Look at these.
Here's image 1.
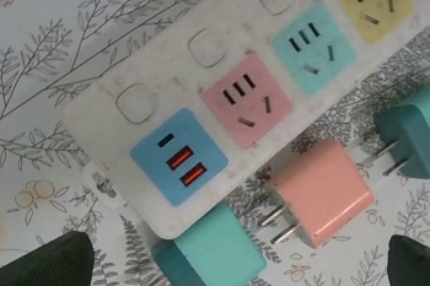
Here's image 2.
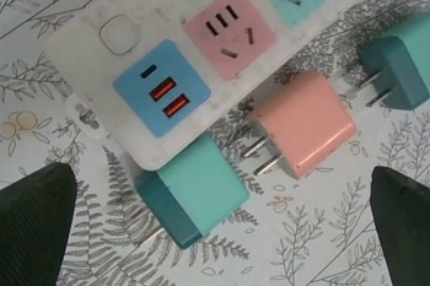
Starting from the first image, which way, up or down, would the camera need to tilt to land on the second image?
Down.
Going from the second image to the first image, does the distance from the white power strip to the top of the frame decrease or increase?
Increase.
